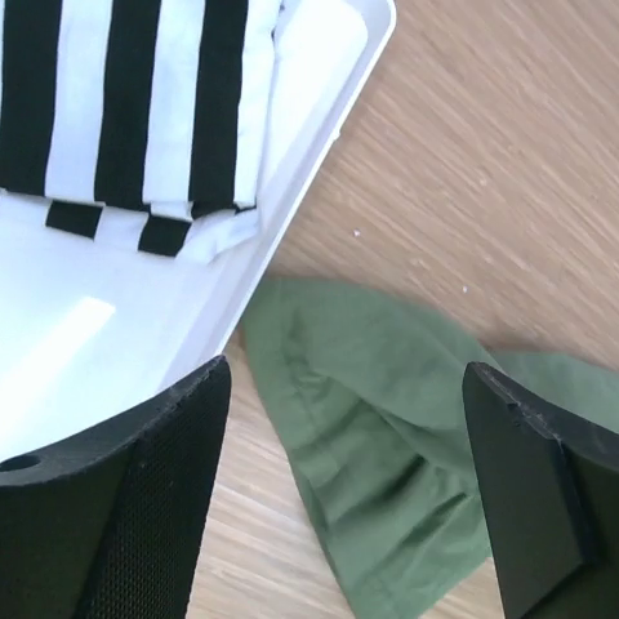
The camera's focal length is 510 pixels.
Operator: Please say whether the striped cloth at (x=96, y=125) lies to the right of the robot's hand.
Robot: No.
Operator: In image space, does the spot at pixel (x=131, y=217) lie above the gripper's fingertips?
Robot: Yes.
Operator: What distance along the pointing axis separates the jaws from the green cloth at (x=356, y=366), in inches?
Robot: 3.3 in.
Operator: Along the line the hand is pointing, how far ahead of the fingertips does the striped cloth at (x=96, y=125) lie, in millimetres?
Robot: 121 mm.
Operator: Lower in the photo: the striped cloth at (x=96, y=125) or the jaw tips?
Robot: The jaw tips.
